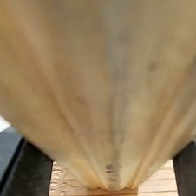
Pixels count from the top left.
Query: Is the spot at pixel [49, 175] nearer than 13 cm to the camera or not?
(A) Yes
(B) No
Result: A
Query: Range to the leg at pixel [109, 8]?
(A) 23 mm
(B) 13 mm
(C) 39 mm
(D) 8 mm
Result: C
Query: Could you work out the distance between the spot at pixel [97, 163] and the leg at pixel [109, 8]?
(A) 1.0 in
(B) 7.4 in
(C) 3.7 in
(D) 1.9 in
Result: D
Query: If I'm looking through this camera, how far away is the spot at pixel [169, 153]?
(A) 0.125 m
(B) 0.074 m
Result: B
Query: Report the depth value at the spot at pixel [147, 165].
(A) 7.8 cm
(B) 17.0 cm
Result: A
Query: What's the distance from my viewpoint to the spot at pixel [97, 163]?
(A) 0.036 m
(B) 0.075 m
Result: B
